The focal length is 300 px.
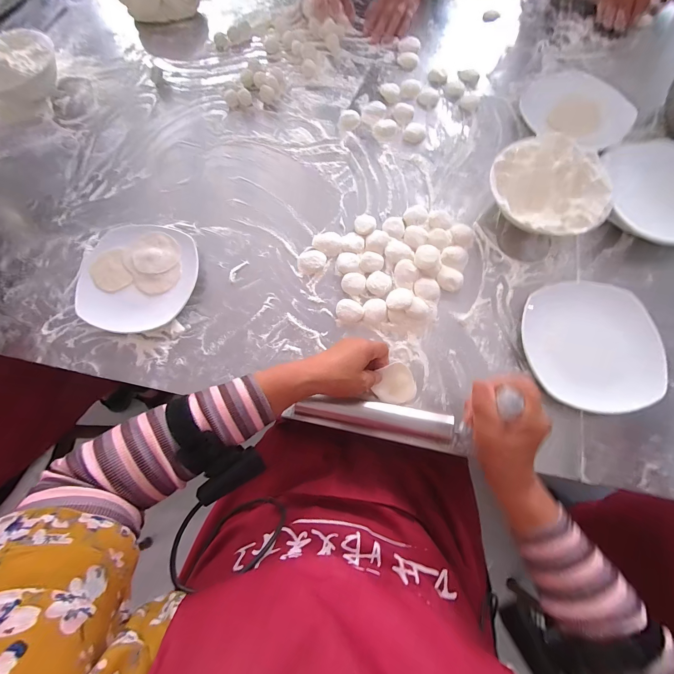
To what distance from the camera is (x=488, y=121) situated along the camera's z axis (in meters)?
0.550

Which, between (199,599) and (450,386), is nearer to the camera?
(199,599)

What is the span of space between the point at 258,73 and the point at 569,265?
0.672 meters

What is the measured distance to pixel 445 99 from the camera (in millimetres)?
566

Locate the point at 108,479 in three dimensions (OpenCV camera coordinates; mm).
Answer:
(-192, 120, 250)

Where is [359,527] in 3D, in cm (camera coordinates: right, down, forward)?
(2.6, 21.6, 33.6)

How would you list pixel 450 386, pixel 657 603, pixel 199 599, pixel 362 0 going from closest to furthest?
pixel 199 599
pixel 450 386
pixel 657 603
pixel 362 0

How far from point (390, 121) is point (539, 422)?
0.560m

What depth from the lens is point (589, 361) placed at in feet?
1.314

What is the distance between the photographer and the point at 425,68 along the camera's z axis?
59.9 centimetres

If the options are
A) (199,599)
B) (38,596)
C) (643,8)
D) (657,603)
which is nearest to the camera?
(38,596)

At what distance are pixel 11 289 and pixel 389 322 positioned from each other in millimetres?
610

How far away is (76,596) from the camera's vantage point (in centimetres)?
18.5

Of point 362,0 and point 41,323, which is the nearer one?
point 41,323

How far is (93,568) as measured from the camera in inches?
7.76

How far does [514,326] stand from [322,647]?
42.5cm

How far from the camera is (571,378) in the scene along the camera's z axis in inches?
15.38

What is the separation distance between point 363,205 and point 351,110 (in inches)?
8.69

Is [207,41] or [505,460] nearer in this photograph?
[505,460]

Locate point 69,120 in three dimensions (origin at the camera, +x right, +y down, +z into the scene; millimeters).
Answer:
(-527, -428, 587)

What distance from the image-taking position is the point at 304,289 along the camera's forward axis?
18.33 inches

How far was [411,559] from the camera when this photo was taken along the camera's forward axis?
1.077 feet

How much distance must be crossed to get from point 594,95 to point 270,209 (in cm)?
62.9
